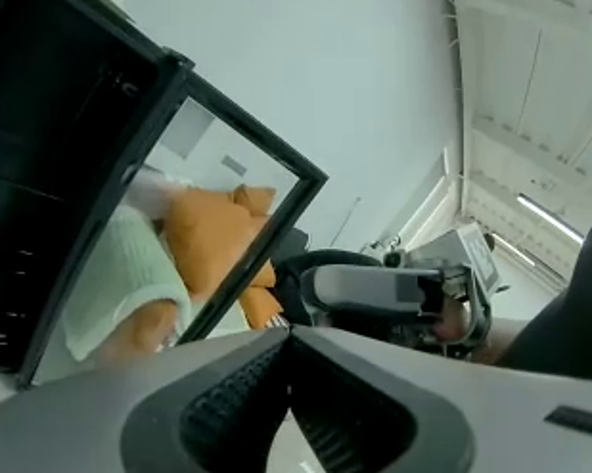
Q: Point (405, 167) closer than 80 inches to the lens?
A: No.
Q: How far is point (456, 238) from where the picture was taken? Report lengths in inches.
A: 9.6 inches.
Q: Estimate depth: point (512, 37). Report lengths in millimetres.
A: 1736 millimetres.
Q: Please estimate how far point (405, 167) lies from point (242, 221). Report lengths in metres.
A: 2.680 metres.
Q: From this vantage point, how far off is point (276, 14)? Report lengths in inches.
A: 40.5 inches.
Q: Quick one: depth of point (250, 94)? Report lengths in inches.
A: 48.3 inches.
